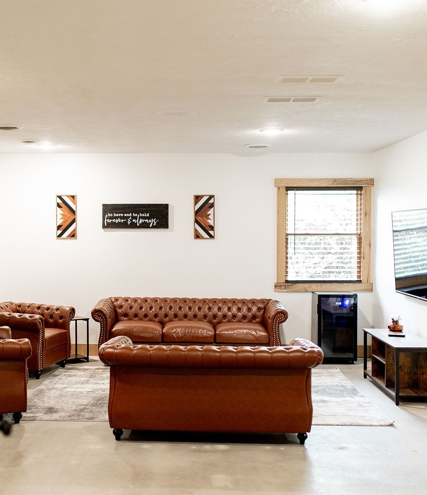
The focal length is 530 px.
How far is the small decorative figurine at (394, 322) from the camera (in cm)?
648.4
